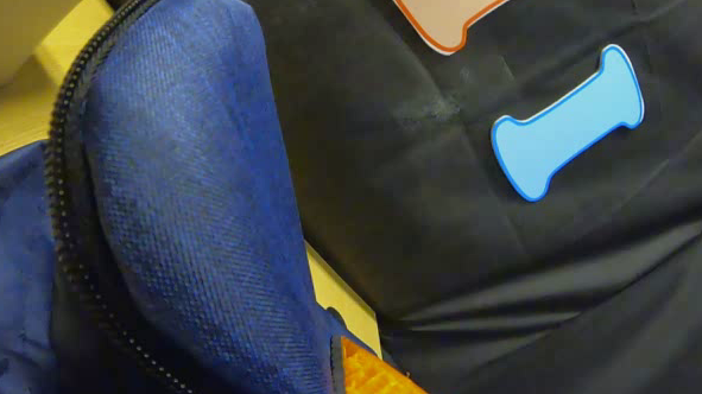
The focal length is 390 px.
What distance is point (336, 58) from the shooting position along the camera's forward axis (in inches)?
16.86

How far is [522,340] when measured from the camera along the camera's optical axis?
2.262ft

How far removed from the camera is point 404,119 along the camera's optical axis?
0.47 meters

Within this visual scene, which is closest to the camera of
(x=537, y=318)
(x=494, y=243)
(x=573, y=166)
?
(x=573, y=166)

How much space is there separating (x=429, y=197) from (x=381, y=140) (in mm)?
115

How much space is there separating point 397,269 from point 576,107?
1.269 feet

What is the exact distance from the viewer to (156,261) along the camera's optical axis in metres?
0.07

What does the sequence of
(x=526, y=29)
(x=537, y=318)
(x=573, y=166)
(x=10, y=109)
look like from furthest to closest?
(x=537, y=318) → (x=573, y=166) → (x=526, y=29) → (x=10, y=109)

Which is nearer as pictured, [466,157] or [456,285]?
[466,157]

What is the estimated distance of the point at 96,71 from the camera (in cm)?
7.4

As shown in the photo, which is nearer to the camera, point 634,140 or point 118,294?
point 118,294

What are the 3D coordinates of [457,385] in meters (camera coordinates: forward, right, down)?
(0.714, 0.238, 0.468)

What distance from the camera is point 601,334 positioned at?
0.62 metres

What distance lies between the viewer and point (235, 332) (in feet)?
0.25

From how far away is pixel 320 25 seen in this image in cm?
40.7

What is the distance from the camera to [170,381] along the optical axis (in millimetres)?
71

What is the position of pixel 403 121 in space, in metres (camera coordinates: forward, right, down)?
(0.467, 0.067, -0.107)

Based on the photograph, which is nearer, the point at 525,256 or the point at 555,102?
the point at 555,102

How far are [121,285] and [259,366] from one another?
0.04 meters

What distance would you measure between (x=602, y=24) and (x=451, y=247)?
0.44 metres

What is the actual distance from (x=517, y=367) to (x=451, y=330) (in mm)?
211

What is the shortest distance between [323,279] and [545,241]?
36.3 centimetres

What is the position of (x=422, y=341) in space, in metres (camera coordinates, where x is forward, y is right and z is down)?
(0.668, 0.138, 0.312)
